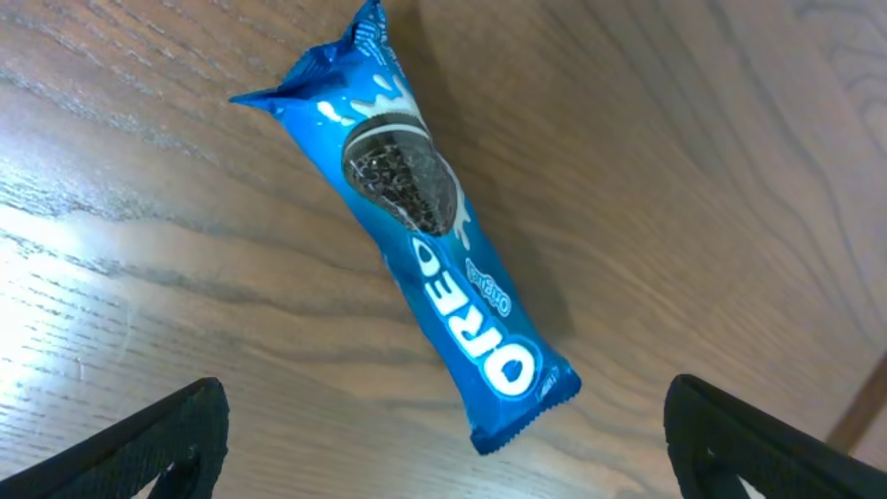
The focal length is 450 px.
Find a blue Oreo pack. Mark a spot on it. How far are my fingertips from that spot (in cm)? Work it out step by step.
Where the fingertips would meet: at (438, 412), depth ≈ 9.5 cm
Blue Oreo pack: at (343, 104), depth ≈ 13.8 cm
Ahead = object depth − fingertip depth = 13.8 − 9.5 = 4.3 cm
Right of the fingertips ≈ -2.9 cm
Down from the fingertips ≈ -7.9 cm
Distance = √(ahead² + right² + down²) = √(4.3² + (-2.9)² + (-7.9)²) = 9.5 cm
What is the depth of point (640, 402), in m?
0.28
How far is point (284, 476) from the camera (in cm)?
20.7
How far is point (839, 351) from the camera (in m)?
0.34
